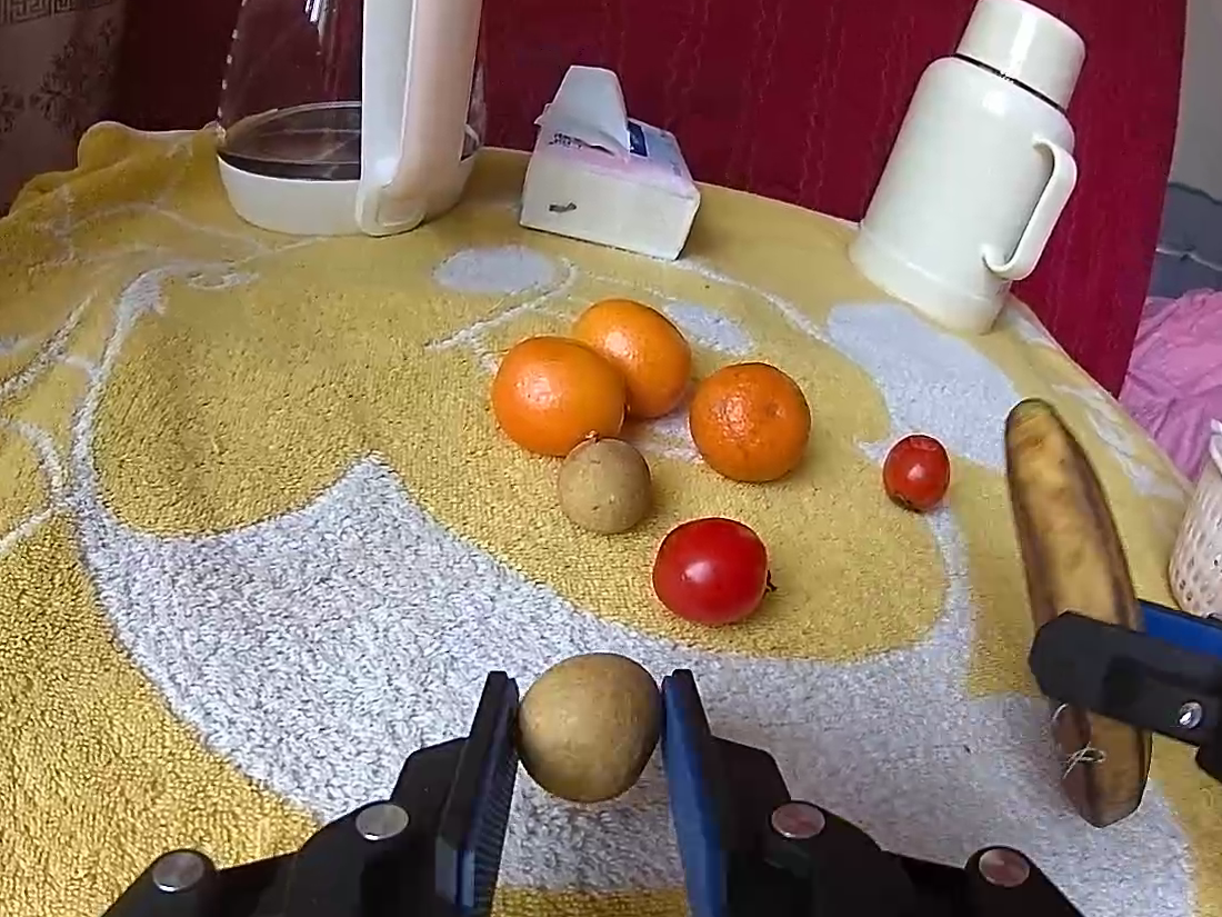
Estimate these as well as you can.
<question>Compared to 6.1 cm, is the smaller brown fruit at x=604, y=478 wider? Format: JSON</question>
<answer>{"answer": false}</answer>
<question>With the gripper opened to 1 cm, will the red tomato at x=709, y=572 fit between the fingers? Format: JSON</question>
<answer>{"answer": false}</answer>
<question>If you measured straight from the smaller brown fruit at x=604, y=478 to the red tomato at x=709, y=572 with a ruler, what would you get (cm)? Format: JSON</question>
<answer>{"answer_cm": 4.0}</answer>
